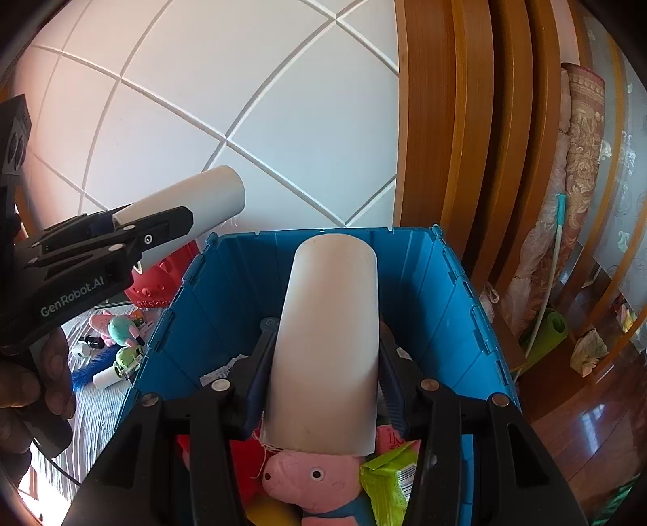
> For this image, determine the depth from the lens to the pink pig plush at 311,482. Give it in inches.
6.9
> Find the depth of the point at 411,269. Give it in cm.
44.9
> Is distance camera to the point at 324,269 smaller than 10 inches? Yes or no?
Yes
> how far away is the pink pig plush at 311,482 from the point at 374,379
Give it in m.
0.179
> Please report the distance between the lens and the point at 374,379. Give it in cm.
9.4
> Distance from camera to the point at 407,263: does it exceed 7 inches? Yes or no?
Yes
